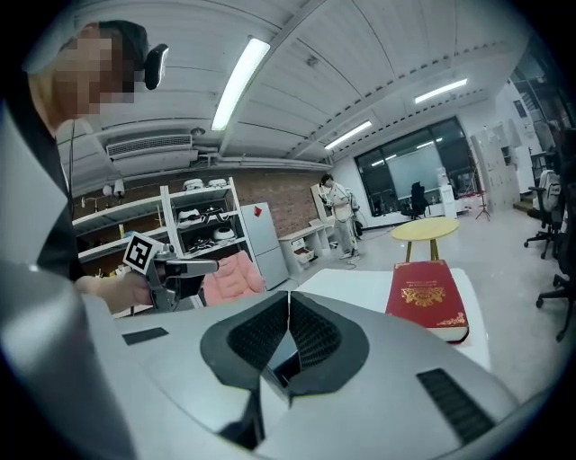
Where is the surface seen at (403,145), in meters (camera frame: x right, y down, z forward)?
(3.459, -2.421, 3.032)

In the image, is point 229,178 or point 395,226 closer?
point 229,178

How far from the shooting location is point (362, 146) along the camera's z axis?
3914mm

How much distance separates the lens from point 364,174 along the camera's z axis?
4.252 meters

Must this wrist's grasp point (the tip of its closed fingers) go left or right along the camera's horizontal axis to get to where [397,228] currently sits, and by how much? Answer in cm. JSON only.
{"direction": "right", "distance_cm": 107.7}

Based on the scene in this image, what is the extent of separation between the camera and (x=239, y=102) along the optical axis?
52.19 inches

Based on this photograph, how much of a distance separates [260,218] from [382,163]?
4226 mm

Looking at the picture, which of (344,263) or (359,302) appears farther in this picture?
(344,263)

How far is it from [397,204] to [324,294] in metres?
4.689

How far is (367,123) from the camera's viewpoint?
216.4cm

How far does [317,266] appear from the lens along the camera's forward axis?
2776mm

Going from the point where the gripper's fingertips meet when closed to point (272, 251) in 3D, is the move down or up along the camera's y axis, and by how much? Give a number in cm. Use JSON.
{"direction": "down", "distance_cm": 38.6}

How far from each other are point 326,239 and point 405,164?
337.6 cm

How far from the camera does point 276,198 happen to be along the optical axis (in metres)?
3.408

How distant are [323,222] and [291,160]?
6.812 feet

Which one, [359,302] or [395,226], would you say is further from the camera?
[395,226]

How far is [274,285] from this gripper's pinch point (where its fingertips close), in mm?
2373

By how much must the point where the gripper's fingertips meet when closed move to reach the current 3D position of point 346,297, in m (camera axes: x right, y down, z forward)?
(0.201, 0.188, 0.299)

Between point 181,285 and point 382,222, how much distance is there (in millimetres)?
5036

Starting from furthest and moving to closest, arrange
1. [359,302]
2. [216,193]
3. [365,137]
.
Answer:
[365,137] → [216,193] → [359,302]

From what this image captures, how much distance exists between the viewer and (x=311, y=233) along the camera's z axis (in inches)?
126.52

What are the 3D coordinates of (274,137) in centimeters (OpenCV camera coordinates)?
(-31.1, -199.7, 272.7)

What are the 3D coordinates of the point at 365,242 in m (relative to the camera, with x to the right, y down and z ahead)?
(2.063, 0.433, 3.364)

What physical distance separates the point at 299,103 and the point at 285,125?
0.587m

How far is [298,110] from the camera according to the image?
2.030 metres

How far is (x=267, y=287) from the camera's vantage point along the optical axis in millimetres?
2166

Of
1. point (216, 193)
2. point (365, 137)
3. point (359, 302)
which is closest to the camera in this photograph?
point (359, 302)
